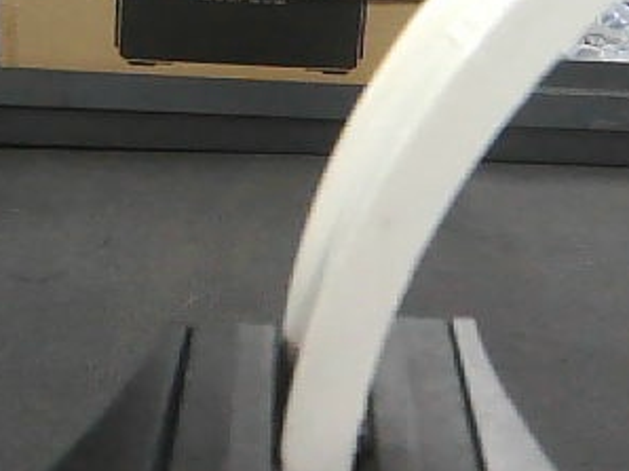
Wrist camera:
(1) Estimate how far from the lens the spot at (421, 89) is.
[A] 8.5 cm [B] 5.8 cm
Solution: [A]
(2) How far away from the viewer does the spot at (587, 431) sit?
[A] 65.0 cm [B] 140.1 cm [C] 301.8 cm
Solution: [A]
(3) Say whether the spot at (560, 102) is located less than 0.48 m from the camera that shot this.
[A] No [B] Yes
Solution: [A]
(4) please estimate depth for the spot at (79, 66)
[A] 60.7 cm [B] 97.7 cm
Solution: [B]
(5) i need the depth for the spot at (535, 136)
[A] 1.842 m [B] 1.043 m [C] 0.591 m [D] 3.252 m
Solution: [B]
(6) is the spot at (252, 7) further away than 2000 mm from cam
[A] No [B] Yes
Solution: [A]
